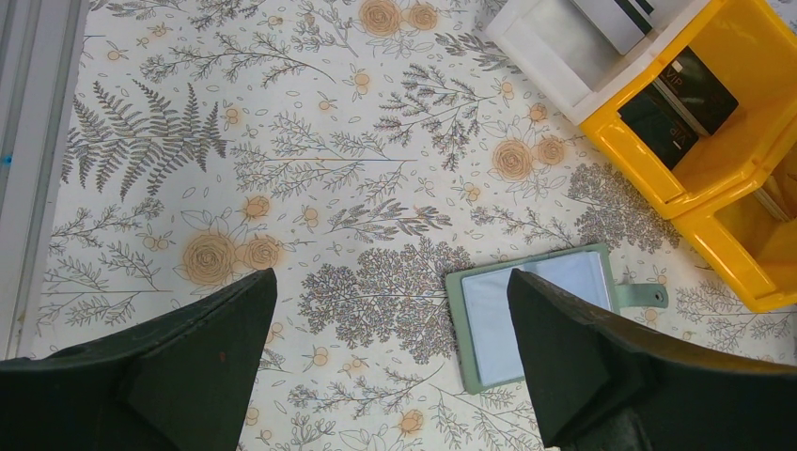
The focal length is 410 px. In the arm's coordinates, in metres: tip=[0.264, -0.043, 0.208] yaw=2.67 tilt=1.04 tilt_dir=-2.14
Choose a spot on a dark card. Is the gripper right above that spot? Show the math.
Dark card: at (707, 99)
Going straight down, the gripper lands at: (359, 287)
Gap right in the image ≈ 0.349 m
Gap up in the image ≈ 0.190 m
Image right, in the arm's axes = (cos(yaw), sin(yaw)) = (cos(2.67), sin(2.67)) = (-0.891, 0.454)
Image up, in the arm's axes = (-sin(yaw), cos(yaw)) = (-0.454, -0.891)
Move = gap right × image right + gap up × image up = 0.349 × (-0.891, 0.454) + 0.190 × (-0.454, -0.891) = (-0.397, -0.011) m
Goal = tip + move = (0.264, -0.043) + (-0.397, -0.011) = (-0.133, -0.054) m
Length of the move = √((-0.397)² + (-0.011)²) = 0.397 m
Lined up (within 0.02 m)? 0.397 ≥ 0.02, so no
